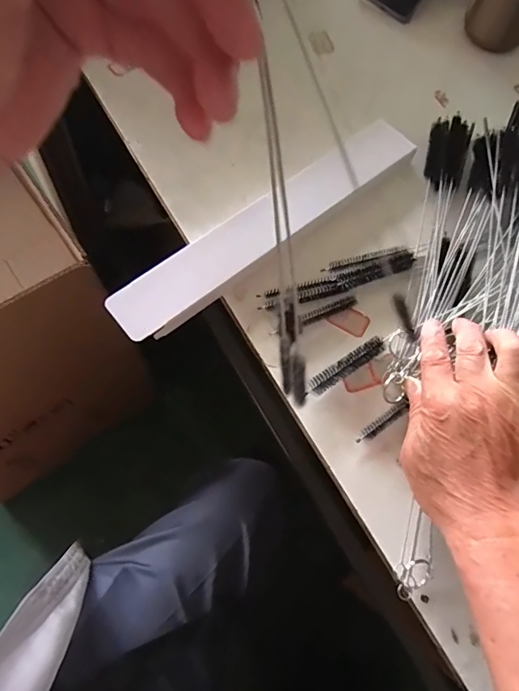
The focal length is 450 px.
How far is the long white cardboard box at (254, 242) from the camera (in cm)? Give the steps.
Edges: (120, 326), (407, 138)
Actual size: about 32.3 cm
Size in pixels = sqrt((407 - 120)^2 + (326 - 138)^2) = 343 px
Distance from the camera = focal length * actual size / size in pixels = 450 * 32.3 / 343 = 42.4 cm
